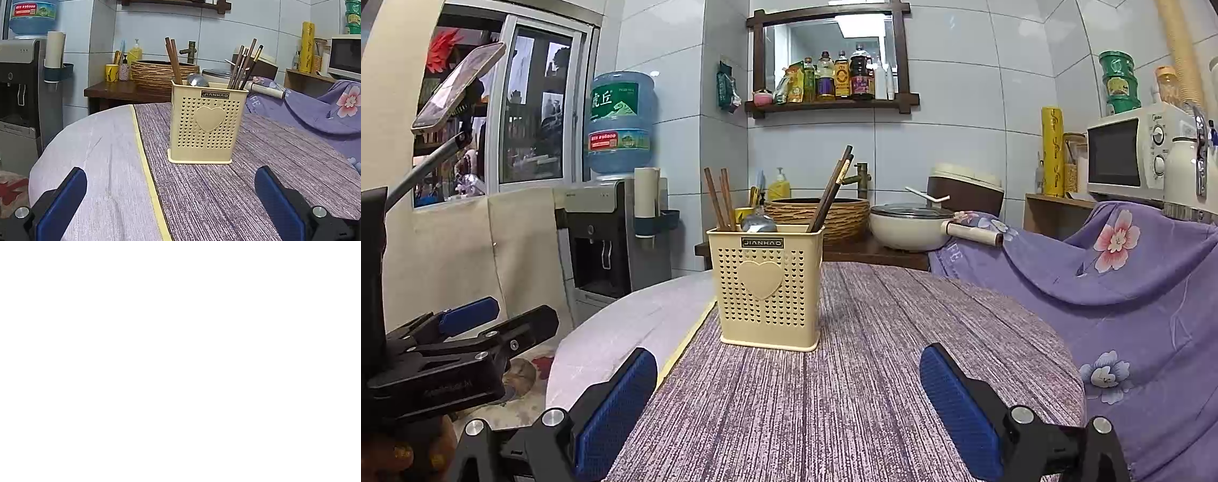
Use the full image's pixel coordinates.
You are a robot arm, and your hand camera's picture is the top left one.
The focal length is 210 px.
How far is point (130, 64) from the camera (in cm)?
132.1
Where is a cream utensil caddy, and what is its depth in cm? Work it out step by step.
Position in the image: (206, 122)
Opposite edges: (170, 121), (239, 125)
Apparent size = √((239 - 170)² + (125 - 121)²) = 69 px
Actual size ≈ 13.2 cm
Depth = focal length × actual size / apparent size = 210 × 13.2 / 69 = 40.2 cm
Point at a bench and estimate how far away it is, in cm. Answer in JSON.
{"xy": [224, 214], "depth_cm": 26.2}
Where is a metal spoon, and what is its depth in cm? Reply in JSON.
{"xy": [197, 80], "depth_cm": 40.6}
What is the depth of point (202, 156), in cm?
40.0
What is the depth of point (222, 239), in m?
0.215
